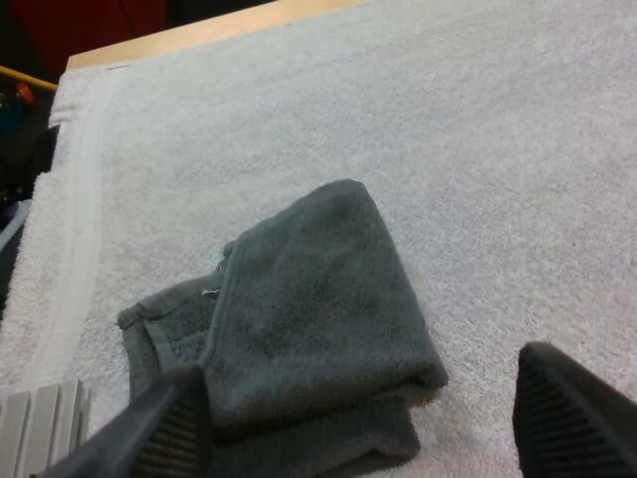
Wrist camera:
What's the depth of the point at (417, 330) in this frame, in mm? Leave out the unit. 296
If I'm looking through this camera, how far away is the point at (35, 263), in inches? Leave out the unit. 17.1
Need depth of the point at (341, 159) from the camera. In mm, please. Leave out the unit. 445
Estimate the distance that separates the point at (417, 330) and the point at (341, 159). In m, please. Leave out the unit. 0.186
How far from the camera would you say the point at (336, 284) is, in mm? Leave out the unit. 314
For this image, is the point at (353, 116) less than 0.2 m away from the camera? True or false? false
